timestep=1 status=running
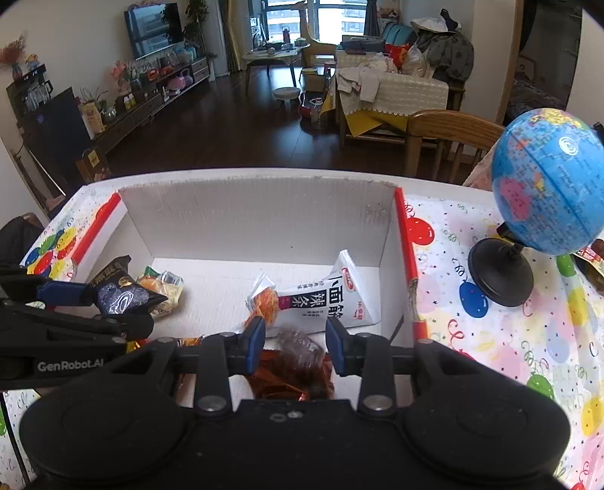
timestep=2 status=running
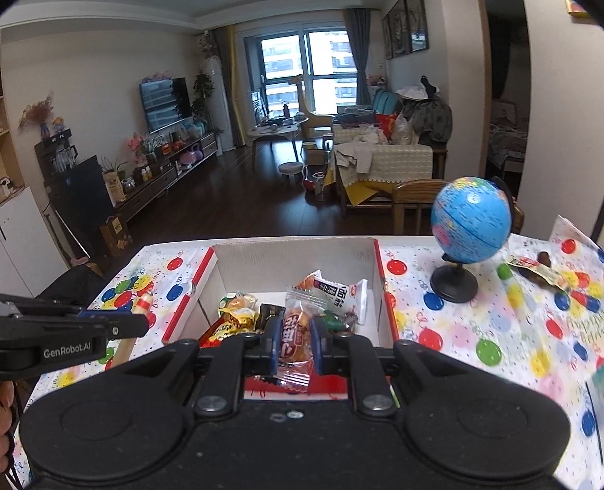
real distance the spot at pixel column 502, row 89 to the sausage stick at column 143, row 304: 555cm.
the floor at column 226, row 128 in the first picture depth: 229cm.
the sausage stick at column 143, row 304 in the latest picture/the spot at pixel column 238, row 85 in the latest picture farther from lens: The spot at pixel column 238, row 85 in the latest picture.
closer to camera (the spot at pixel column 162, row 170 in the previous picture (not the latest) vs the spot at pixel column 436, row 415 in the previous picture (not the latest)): The spot at pixel column 436, row 415 in the previous picture (not the latest).
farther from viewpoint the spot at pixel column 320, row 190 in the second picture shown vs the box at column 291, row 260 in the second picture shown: The spot at pixel column 320, row 190 in the second picture shown.
